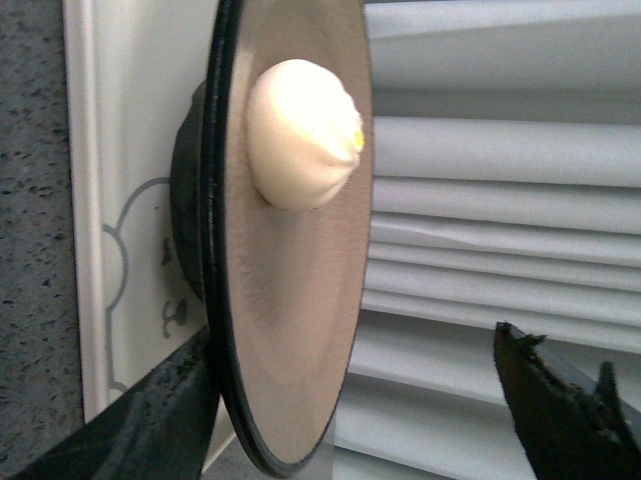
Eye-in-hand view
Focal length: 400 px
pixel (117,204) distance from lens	11.8 centimeters
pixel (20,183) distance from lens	9.8 centimeters
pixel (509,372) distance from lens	9.3 centimeters
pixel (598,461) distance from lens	6.8 centimeters
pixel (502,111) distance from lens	40.2 centimeters
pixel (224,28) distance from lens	7.6 centimeters
